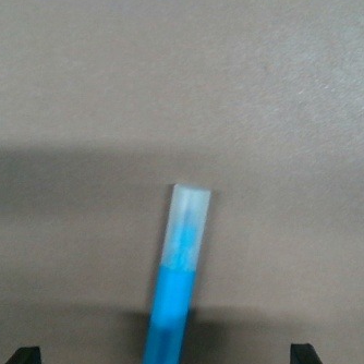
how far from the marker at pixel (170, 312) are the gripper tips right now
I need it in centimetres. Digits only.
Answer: 1.8
